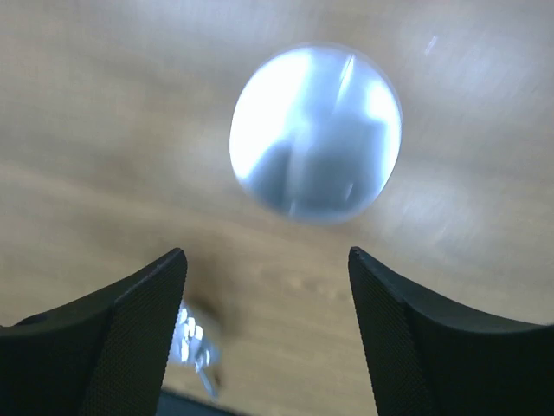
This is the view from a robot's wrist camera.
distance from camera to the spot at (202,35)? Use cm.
roughly 21.4cm
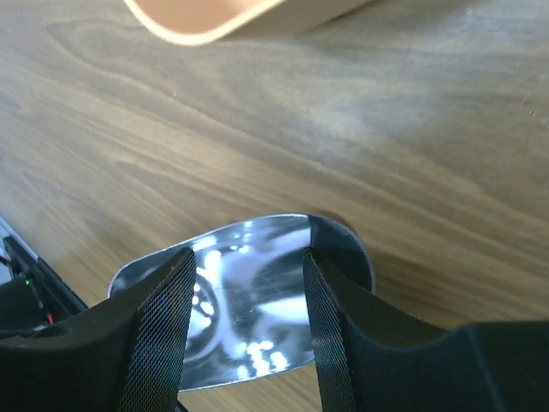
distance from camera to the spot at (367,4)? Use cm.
roughly 11.1cm
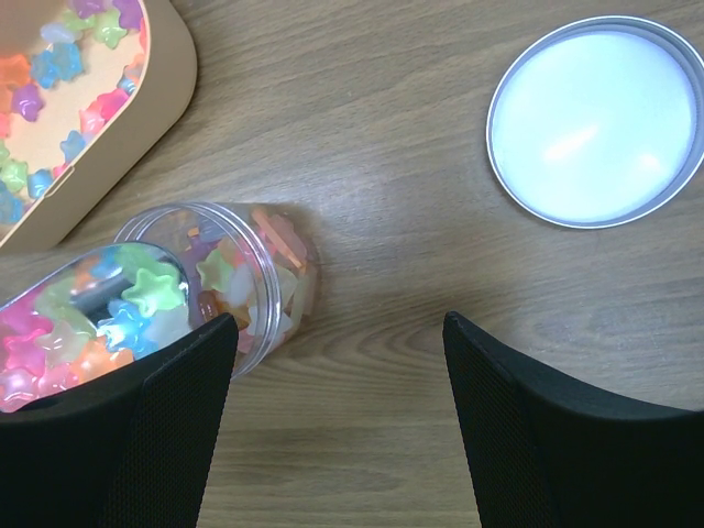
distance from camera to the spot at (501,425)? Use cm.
roughly 9.2cm
